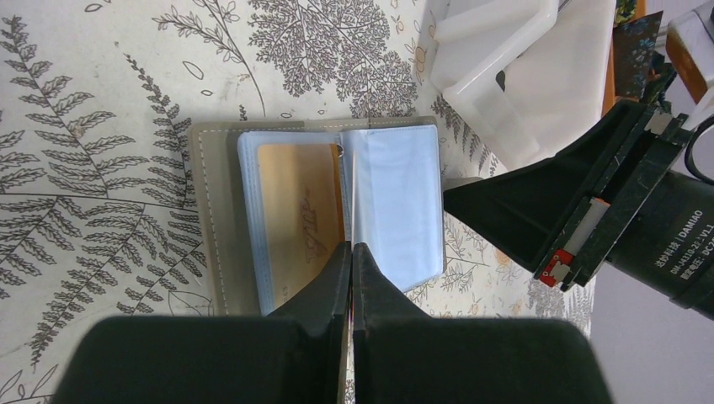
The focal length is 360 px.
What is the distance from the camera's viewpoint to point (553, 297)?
17.66 inches

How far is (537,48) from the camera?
1.015ft

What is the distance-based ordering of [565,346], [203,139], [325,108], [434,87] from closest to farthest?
[565,346], [203,139], [325,108], [434,87]

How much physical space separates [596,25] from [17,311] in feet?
1.256

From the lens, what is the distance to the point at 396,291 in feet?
0.310

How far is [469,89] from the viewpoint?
21.1 cm

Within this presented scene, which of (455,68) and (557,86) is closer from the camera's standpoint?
(455,68)

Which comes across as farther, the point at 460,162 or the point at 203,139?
the point at 460,162

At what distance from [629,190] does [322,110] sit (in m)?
0.150

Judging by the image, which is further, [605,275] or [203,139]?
[605,275]

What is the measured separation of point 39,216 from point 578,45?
354mm

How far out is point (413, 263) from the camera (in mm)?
212

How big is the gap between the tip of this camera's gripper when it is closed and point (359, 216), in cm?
3.1

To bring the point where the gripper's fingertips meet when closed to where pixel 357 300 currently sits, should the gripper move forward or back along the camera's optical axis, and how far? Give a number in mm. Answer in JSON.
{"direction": "back", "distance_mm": 61}

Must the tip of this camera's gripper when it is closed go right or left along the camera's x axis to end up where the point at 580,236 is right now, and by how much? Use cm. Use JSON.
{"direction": "right", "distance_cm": 11.3}

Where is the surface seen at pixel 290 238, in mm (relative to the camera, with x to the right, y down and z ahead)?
(-26, 12, 137)

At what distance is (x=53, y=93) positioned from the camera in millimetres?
110

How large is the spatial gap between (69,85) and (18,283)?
0.203 ft

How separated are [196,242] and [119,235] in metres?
0.026

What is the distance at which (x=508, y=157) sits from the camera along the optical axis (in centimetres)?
26.8

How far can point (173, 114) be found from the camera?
0.134 meters

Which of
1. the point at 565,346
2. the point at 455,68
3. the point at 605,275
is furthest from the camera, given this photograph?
the point at 605,275

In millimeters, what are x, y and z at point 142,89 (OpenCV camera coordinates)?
(-77, -41, 127)

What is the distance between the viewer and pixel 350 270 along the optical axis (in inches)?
4.52

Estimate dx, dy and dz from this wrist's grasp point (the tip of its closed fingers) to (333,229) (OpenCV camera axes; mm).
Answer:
(-9, -9, 8)

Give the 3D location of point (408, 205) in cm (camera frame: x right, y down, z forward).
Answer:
(2.8, 0.0, 20.3)

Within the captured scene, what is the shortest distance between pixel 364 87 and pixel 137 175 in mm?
125
